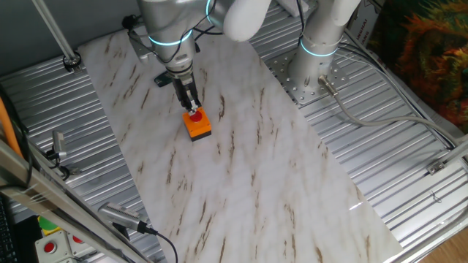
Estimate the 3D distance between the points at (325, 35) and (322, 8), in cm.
9.1
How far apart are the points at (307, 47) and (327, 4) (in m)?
0.18
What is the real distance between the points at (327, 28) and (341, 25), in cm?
4.3
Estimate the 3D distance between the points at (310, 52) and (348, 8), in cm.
20.0
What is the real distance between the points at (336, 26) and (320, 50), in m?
0.10
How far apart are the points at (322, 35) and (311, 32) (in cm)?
3.6
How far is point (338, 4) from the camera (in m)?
0.89
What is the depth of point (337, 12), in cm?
92.1
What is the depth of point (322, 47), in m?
1.06
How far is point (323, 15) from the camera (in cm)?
96.3
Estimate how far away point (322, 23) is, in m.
0.98
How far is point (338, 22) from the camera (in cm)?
96.6
